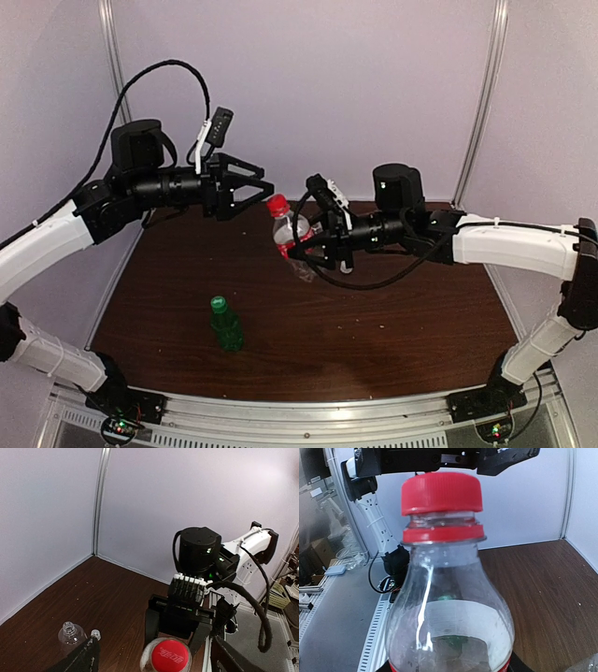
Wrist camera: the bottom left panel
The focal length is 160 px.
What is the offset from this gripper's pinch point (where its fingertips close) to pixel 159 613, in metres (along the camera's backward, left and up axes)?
(-0.115, -0.008, -0.014)

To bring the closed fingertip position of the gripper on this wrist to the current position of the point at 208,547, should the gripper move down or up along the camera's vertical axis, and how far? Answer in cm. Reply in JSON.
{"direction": "up", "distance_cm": 7.8}

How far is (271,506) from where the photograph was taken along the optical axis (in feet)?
1.732

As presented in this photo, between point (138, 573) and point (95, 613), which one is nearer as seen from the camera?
point (95, 613)

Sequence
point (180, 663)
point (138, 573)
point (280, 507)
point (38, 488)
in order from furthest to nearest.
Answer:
point (138, 573) > point (280, 507) > point (38, 488) > point (180, 663)

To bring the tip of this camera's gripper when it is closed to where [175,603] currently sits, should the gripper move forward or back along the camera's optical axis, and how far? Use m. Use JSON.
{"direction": "forward", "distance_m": 0.118}

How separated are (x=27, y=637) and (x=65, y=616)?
172 millimetres

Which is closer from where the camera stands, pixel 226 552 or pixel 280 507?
pixel 226 552

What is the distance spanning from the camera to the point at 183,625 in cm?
20.5

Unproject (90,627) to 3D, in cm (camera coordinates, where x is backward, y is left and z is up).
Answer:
(-49.5, 22.5, -22.3)

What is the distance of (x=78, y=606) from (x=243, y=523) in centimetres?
78.3

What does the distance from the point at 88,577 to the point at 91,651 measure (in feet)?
2.280

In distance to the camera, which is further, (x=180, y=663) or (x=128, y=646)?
(x=128, y=646)

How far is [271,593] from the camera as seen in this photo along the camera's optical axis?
0.800 m

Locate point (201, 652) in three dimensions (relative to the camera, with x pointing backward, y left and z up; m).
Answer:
(-0.497, -0.174, -0.319)

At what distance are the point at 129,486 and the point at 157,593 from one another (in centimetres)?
54.4

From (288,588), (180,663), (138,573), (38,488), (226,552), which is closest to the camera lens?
(180,663)

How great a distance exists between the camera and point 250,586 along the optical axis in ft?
2.371

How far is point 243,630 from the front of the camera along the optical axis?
0.613 m

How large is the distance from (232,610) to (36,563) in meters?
0.805

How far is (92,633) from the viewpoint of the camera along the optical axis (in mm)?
458

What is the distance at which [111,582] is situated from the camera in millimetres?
727

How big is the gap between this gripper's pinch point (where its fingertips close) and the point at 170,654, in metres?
0.027

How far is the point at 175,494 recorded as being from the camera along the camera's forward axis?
0.661 meters

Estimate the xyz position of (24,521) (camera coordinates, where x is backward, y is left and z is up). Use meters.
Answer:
(-0.415, 0.456, 0.152)

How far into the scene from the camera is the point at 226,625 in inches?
24.55

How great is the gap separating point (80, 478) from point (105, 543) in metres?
0.415
